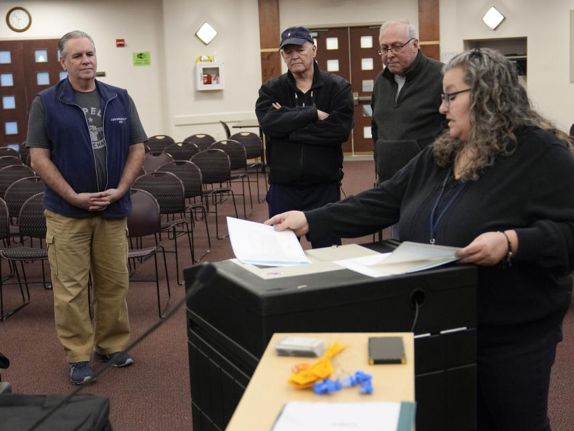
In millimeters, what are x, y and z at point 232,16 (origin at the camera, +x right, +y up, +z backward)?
(-1068, 3898, -14318)

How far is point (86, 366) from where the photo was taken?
12.7 ft

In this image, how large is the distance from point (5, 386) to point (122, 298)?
971mm

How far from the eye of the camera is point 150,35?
1451cm

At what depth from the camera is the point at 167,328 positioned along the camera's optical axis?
472 centimetres

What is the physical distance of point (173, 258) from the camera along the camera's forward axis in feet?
22.5

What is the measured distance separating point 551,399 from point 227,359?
2.20m

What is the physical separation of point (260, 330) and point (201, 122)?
13.3 m

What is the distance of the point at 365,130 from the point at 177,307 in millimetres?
13756

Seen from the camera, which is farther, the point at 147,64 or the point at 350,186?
the point at 147,64

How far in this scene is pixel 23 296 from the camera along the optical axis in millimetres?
5527

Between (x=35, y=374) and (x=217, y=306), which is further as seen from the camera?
(x=35, y=374)

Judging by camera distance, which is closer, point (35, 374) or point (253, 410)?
point (253, 410)

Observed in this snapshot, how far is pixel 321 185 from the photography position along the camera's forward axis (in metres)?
3.93

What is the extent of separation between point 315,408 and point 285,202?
2759 mm

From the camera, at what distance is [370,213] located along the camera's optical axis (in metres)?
2.25

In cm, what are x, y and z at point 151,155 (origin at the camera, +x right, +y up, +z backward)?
(-159, 70, -861)

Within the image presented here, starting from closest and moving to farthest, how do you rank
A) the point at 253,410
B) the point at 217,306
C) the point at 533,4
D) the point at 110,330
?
the point at 253,410
the point at 217,306
the point at 110,330
the point at 533,4

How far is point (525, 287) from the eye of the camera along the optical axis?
1902 millimetres

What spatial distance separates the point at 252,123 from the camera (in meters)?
12.8

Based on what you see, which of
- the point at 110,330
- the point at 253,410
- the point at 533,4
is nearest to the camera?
the point at 253,410

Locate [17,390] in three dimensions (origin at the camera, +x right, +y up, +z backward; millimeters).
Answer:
(-1413, -920, -3847)

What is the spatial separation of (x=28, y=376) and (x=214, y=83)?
10934mm
